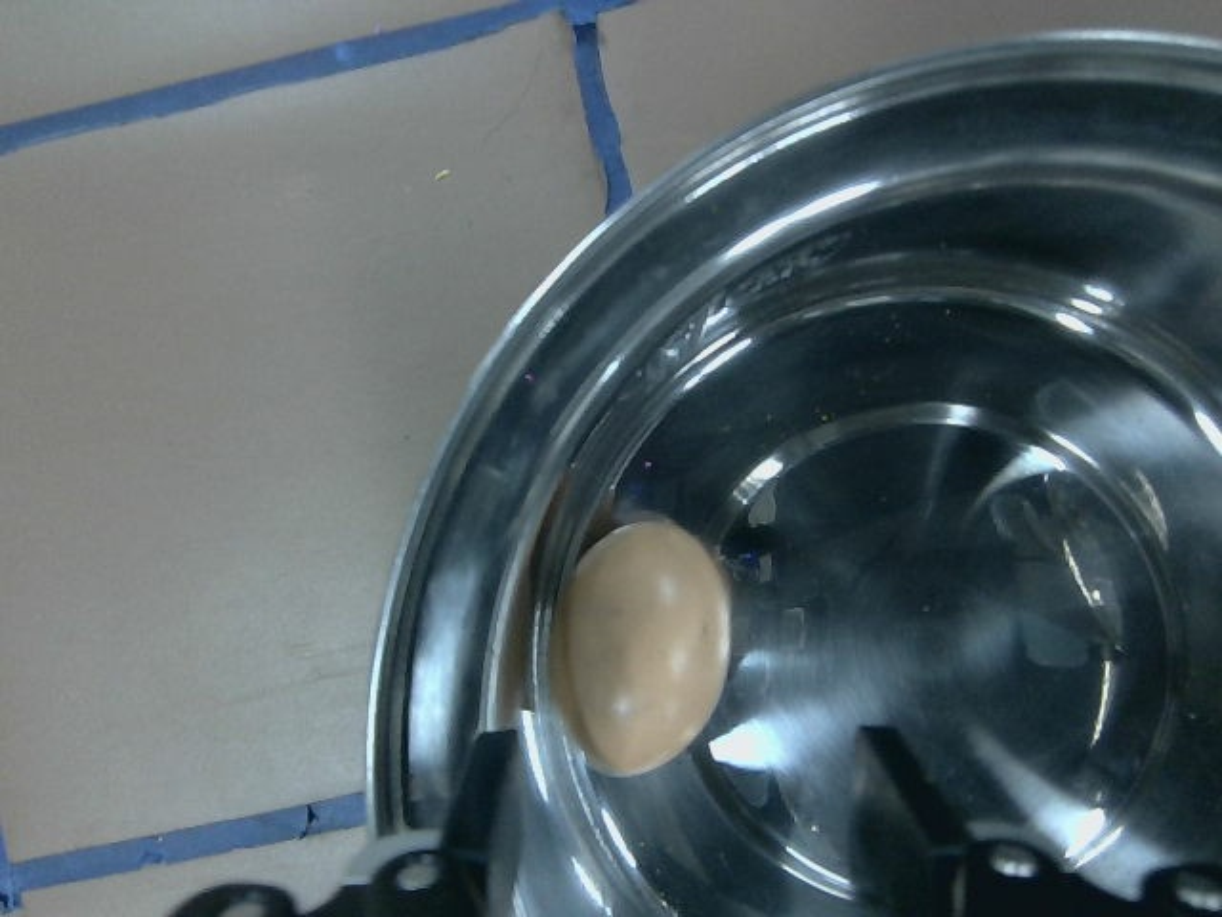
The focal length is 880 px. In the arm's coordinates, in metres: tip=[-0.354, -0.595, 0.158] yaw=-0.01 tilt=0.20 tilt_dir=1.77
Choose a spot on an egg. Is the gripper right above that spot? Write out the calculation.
Egg: at (638, 654)
Going straight down, the gripper lands at: (676, 714)
Gap right in the image ≈ -0.009 m
Gap up in the image ≈ 0.015 m
Image right, in the arm's axes = (cos(yaw), sin(yaw)) = (cos(-0.01), sin(-0.01)) = (1.000, -0.010)
Image up, in the arm's axes = (-sin(yaw), cos(yaw)) = (0.010, 1.000)
Move = gap right · image right + gap up · image up = -0.009 · (1.000, -0.010) + 0.015 · (0.010, 1.000) = (-0.009, 0.015) m
Target = tip + move = (-0.354, -0.595) + (-0.009, 0.015) = (-0.363, -0.580) m
Length of the move = √((-0.009)² + 0.015²) = 0.017 m
Lined up (within 0.02 m)? 0.017 < 0.02, so yes
